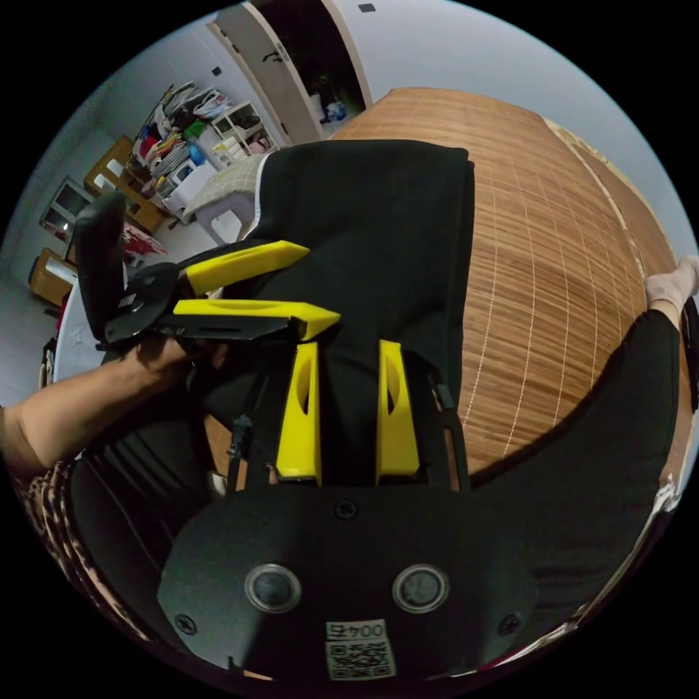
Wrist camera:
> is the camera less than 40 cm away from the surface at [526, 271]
yes
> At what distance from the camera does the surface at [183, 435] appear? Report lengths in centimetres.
~24.5 cm
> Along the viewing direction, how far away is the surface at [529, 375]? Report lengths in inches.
~7.7 in
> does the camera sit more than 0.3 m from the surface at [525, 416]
no
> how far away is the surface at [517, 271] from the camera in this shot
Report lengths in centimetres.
~22.0 cm
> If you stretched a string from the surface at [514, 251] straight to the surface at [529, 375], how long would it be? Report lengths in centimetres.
~18.6 cm
